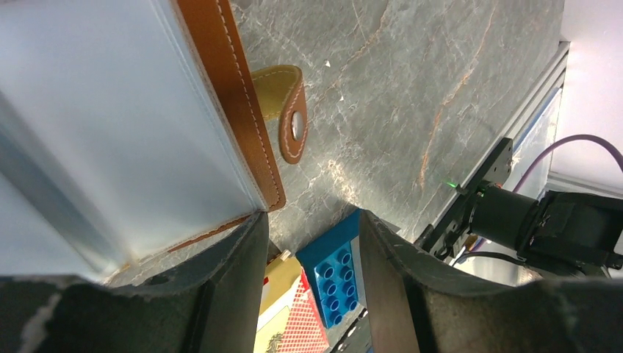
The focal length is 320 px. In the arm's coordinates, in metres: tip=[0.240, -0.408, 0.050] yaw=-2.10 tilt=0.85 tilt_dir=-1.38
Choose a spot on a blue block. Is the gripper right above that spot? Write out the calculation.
Blue block: pixel (325, 257)
Spot straight below the gripper: (265, 191)
Gap right in the picture: about 0.032 m
Gap up in the picture: about -0.051 m
Picture right, in the arm's axes = (cos(yaw), sin(yaw)) = (cos(-2.10), sin(-2.10)) = (-0.505, -0.863)
Picture up, in the arm's axes = (-sin(yaw), cos(yaw)) = (0.863, -0.505)
Move = gap right * picture right + gap up * picture up = 0.032 * (-0.505, -0.863) + (-0.051) * (0.863, -0.505) = (-0.060, -0.002) m
Goal = tip + move = (0.240, -0.408) + (-0.060, -0.002) = (0.180, -0.410) m
Distance to move = sqrt((-0.060)^2 + (-0.002)^2) = 0.060 m
Lined up (within 0.02 m)? 0.060 >= 0.02, so no
